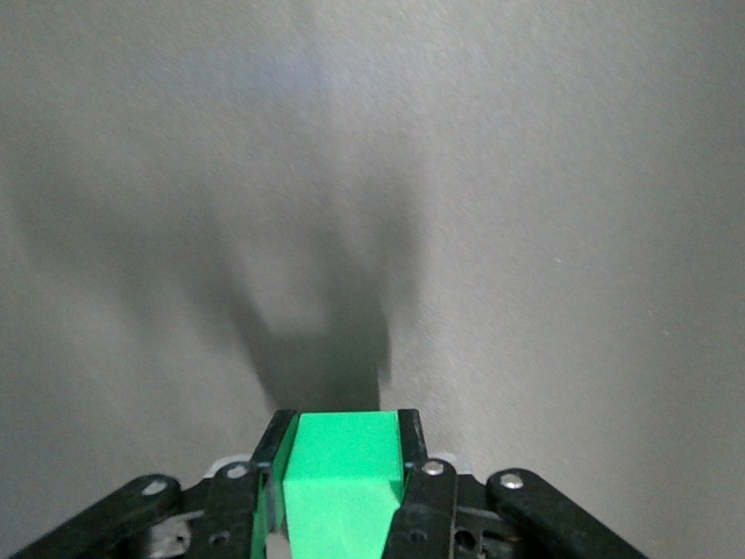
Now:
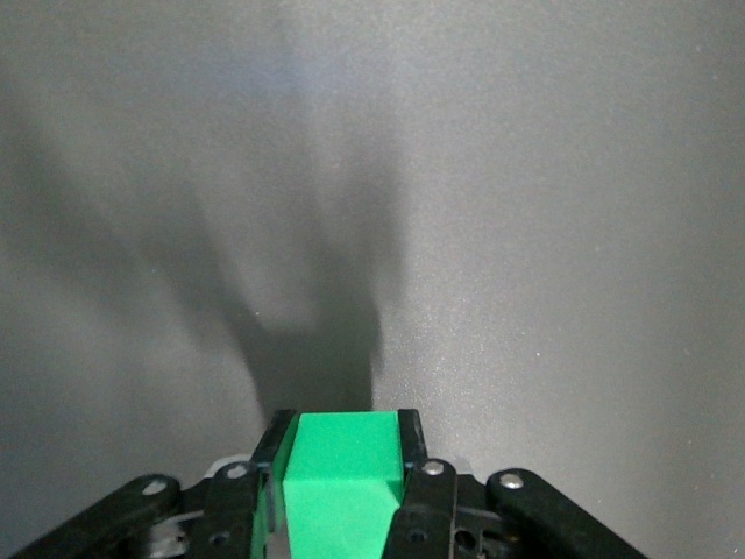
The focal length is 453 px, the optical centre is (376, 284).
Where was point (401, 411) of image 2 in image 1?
on the gripper
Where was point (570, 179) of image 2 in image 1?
[539, 407]
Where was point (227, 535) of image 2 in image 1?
on the gripper
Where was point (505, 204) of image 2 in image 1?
[480, 427]
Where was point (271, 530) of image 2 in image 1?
on the gripper
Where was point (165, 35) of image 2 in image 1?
[185, 309]
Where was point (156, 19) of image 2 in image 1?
[178, 297]
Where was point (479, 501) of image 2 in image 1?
on the gripper
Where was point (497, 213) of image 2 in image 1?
[473, 434]
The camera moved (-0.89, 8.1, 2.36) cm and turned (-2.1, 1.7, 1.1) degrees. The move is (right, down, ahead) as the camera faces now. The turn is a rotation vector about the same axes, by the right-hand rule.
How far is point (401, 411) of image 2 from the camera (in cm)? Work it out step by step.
Match in image 1: it moves with the camera, so can't triangulate
Depth ~ 15.8 cm
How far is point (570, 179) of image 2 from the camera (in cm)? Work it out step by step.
Match in image 1: (539, 407)
Lens distortion: small
Corrected for the turn = (539, 407) rotated by (2.1, -1.7, -1.1) degrees = (525, 385)
Shift in y = 385 - 179 = 206 px
Pixels from centre = 385 - 284 = 101 px
Depth = (focal length * move down - pixels from centre * move ahead) / shift = (453 * 8.1 - 101 * 2.36) / 206 = (3669.3 - 238.36) / 206 = 3430.94 / 206 = 16.7 cm
